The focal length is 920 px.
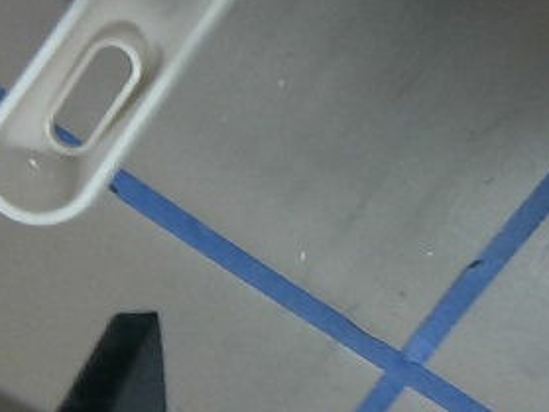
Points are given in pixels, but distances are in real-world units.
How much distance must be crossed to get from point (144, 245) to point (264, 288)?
4.5cm

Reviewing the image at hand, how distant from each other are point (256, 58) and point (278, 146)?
0.104ft

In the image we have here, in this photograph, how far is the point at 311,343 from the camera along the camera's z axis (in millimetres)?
345

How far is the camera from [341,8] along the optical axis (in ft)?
0.97

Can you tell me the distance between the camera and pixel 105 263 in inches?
13.43

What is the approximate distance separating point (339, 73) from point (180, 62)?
0.09 m

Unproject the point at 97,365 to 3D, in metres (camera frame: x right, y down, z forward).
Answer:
(-0.024, 0.021, 0.130)

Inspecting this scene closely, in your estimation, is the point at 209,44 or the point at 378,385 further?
the point at 378,385

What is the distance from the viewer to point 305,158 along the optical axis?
317mm

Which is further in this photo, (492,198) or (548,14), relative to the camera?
(492,198)

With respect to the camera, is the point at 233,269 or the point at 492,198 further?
the point at 233,269

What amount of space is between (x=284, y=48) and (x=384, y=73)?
0.03 metres

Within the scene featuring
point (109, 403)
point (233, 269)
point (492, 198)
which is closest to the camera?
point (109, 403)

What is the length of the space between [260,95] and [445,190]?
0.07m

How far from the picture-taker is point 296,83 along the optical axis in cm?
30.7

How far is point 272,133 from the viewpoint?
31.5 cm

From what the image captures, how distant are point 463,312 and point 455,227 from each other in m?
0.03

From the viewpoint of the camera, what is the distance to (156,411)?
14.7 centimetres

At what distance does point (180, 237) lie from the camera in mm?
333

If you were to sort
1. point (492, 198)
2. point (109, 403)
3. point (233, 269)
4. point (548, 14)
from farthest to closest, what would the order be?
1. point (233, 269)
2. point (492, 198)
3. point (548, 14)
4. point (109, 403)

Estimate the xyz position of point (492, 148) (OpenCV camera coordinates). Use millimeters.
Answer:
(74, -19, 308)

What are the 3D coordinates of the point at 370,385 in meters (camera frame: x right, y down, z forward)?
(0.036, 0.066, 0.349)

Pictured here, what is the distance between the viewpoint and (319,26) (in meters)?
0.30
